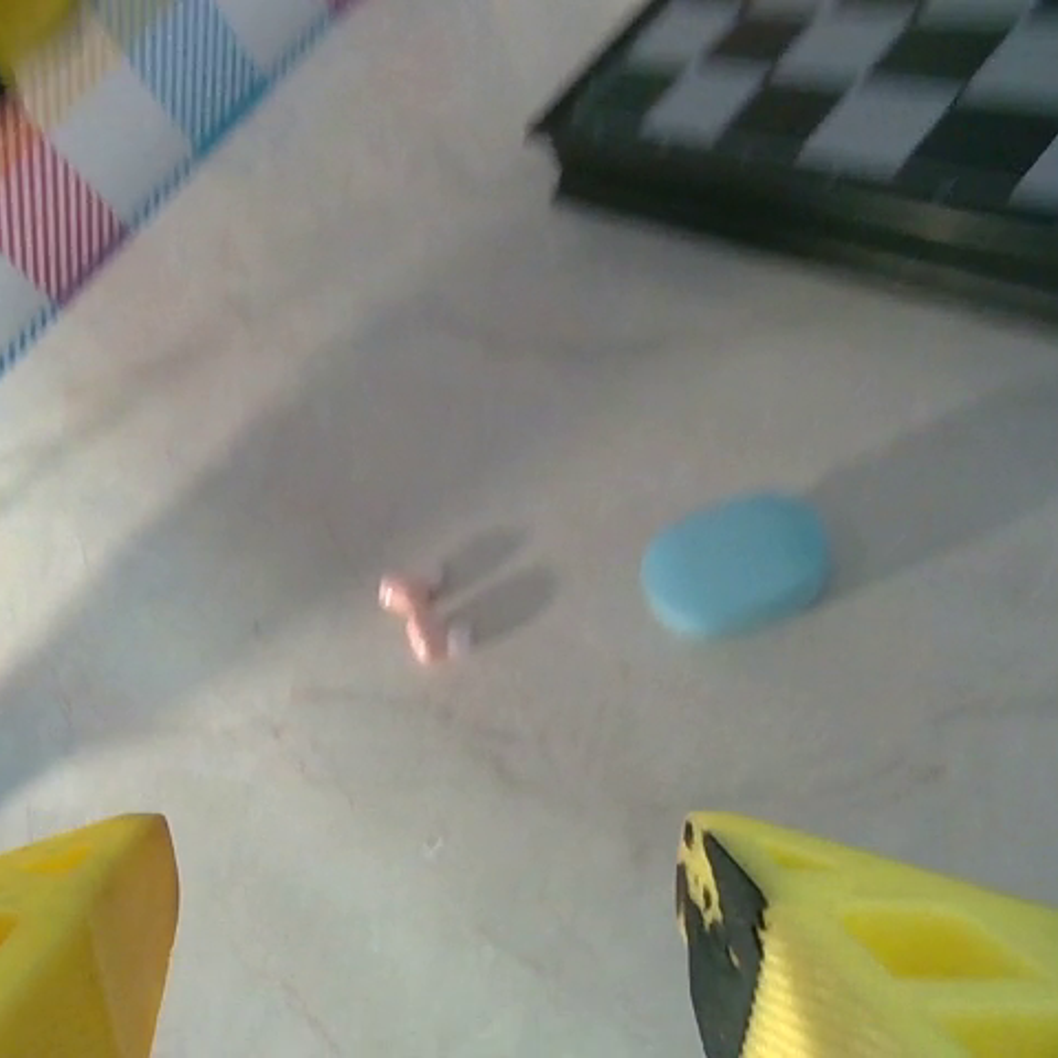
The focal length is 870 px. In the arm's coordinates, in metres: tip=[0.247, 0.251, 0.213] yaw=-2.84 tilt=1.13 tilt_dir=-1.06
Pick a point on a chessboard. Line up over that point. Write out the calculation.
Chessboard: pixel (937, 142)
Going straight down, the gripper lands at: (722, 1038)
Error right in the image: about 0.140 m
Error up in the image: about 0.269 m
Image right, in the arm's axes = (cos(yaw), sin(yaw)) = (cos(-2.84), sin(-2.84)) = (-0.955, -0.297)
Image up, in the arm's axes = (-sin(yaw), cos(yaw)) = (0.297, -0.955)
Move = error right * image right + error up * image up = 0.140 * (-0.955, -0.297) + 0.269 * (0.297, -0.955) = (-0.054, -0.298) m
Goal = tip + move = (0.247, 0.251) + (-0.054, -0.298) = (0.193, -0.047) m
Length of the move = sqrt((-0.054)^2 + (-0.298)^2) = 0.303 m
Lined up before the move (within 0.02 m)? 0.303 >= 0.02, so no
